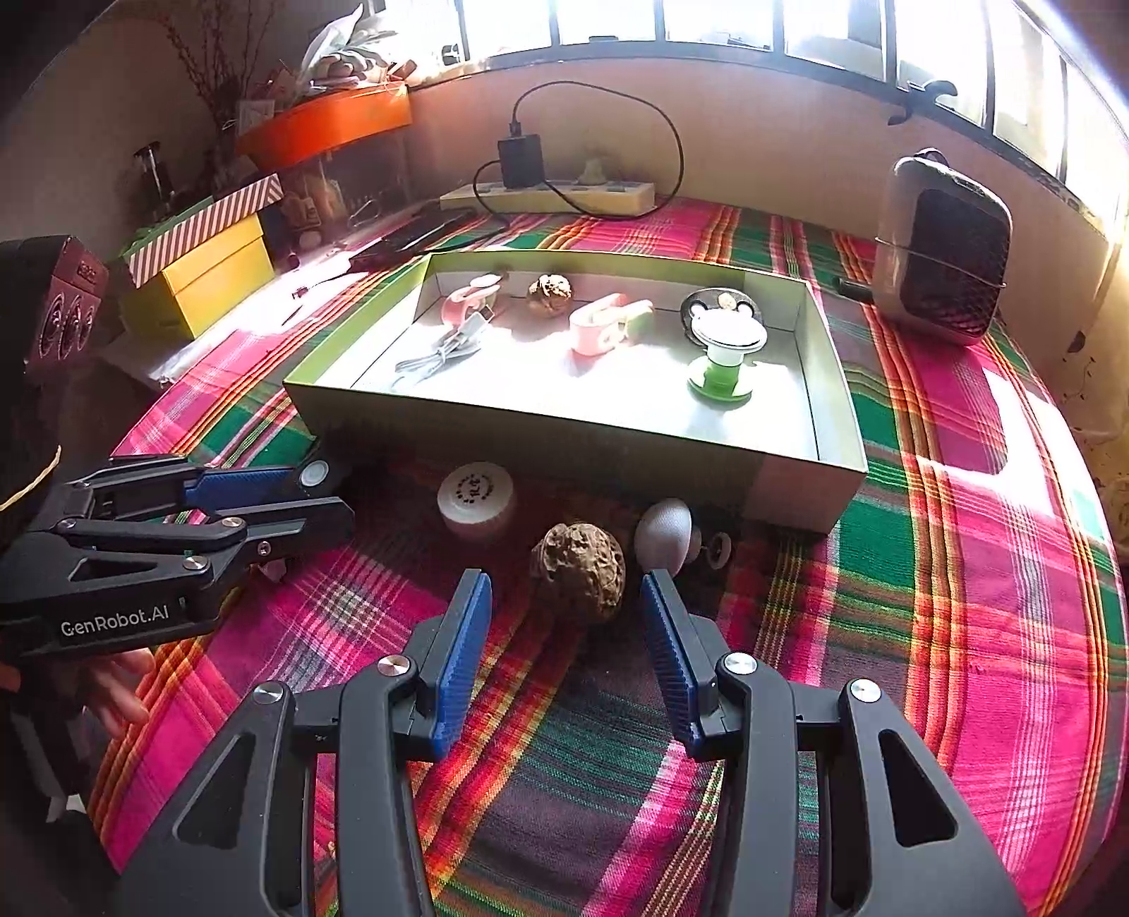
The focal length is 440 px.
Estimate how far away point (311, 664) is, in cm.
12.3
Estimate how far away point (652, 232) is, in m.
0.352
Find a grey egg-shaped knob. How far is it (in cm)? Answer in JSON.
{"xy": [664, 533], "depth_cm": 12.1}
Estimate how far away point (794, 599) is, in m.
0.126
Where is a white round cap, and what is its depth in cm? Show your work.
Position in the image: (477, 498)
Edge pixels: (438, 509), (515, 493)
Span in the image = sqrt((515 - 438)**2 + (509 - 493)**2) = 79 px
Actual span ~ 2.7 cm
Depth = focal length * actual span / span in the image = 440 * 2.7 / 79 = 15.0 cm
